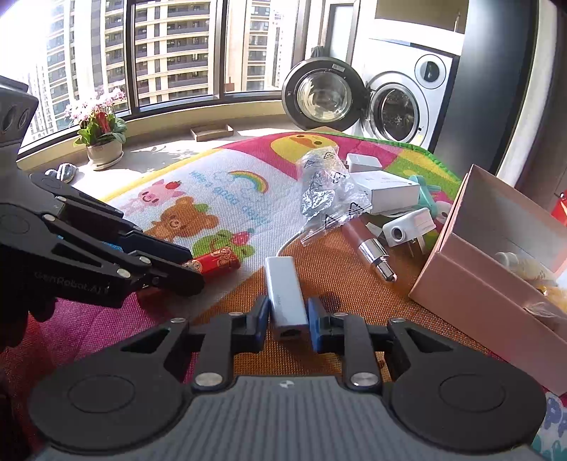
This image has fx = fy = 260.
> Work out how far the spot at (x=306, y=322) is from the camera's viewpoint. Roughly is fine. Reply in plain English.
13cm.
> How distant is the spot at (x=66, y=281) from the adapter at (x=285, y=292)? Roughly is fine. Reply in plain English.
Estimated: 11cm.
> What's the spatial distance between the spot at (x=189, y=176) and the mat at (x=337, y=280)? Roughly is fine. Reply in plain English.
Somewhere around 21cm.
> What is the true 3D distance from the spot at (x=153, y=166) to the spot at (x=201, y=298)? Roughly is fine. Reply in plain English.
Around 153cm, point to point.
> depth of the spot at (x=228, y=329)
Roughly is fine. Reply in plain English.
8cm, roughly.
